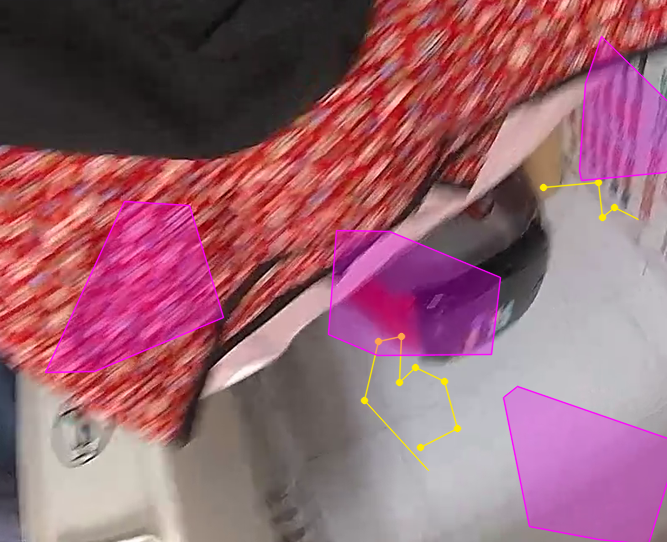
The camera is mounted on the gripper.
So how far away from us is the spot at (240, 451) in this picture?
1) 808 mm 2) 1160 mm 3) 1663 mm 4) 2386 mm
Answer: 1) 808 mm
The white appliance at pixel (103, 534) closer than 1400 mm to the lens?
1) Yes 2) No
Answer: 1) Yes
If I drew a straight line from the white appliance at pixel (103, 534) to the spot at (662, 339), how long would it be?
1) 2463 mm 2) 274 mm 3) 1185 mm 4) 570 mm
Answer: 3) 1185 mm
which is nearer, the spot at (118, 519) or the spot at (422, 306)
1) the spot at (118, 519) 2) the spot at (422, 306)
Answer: 1) the spot at (118, 519)
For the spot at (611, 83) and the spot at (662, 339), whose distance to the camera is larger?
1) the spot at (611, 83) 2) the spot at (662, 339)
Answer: 2) the spot at (662, 339)
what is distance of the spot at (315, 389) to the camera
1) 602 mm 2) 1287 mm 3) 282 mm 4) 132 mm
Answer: 2) 1287 mm
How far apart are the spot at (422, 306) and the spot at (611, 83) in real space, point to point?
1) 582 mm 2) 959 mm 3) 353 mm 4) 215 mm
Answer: 1) 582 mm
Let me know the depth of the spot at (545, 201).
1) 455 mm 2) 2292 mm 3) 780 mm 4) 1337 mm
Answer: 4) 1337 mm
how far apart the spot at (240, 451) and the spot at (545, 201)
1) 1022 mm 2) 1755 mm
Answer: 1) 1022 mm
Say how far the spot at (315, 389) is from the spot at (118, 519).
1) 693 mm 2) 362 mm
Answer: 1) 693 mm
